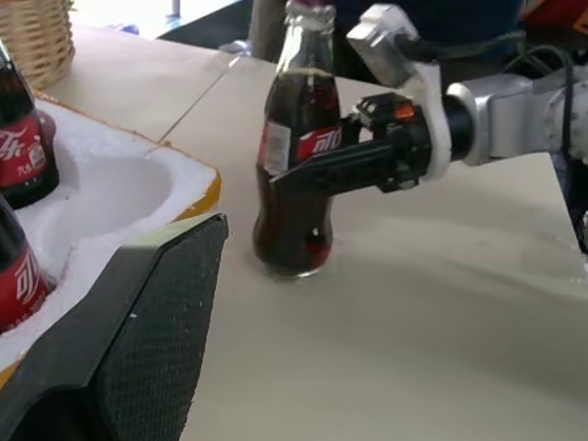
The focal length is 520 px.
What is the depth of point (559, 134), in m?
0.360
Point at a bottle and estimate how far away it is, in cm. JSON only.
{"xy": [292, 238], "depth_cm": 35.4}
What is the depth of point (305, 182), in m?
0.321
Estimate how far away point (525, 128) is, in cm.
36.4
